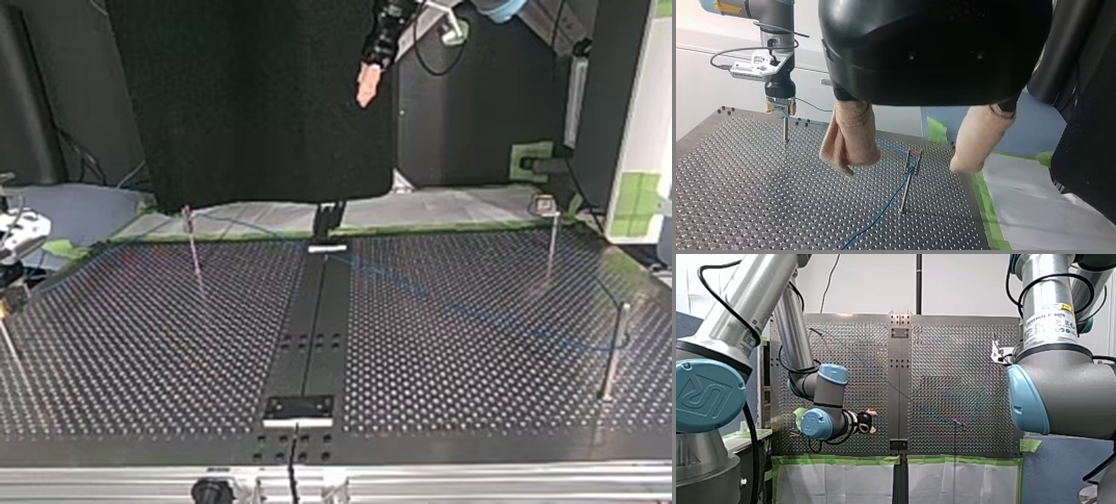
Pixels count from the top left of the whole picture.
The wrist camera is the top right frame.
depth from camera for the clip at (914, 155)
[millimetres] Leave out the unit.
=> 705
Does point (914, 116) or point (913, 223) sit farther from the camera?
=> point (914, 116)
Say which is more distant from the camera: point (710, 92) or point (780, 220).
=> point (710, 92)
